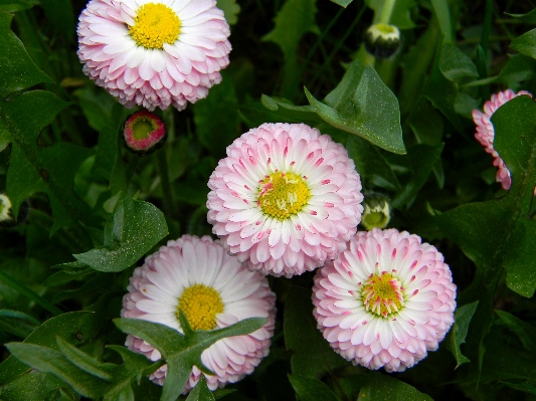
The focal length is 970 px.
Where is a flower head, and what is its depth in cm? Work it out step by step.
Position in the image: (285, 198)
Endpoints: (208, 206), (359, 190)
Apparent size = √((359 - 208)² + (206 - 190)²) = 152 px
True size ≈ 3.8 cm
Depth = focal length × true size / apparent size = 970 × 3.8 / 152 = 24.2 cm
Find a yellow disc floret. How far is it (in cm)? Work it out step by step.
Position in the image: (283, 195)
Endpoints: (257, 203), (307, 187)
Apparent size = √((307 - 257)² + (203 - 187)²) = 52 px
True size ≈ 1.3 cm
Depth = focal length × true size / apparent size = 970 × 1.3 / 52 = 24.2 cm
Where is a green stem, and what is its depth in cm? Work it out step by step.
Position in the image: (165, 182)
Endpoints: (160, 150), (171, 216)
Apparent size = √((171 - 160)² + (216 - 150)²) = 67 px
True size ≈ 2.1 cm
Depth = focal length × true size / apparent size = 970 × 2.1 / 67 = 30.4 cm
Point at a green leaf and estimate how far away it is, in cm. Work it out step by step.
Position in the image: (363, 108)
Endpoints: (306, 87), (405, 151)
Apparent size = √((405 - 306)² + (151 - 87)²) = 118 px
True size ≈ 3.0 cm
Depth = focal length × true size / apparent size = 970 × 3.0 / 118 = 24.7 cm
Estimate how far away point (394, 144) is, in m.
0.238
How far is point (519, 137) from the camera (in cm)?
24.6
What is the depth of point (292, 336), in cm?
26.0
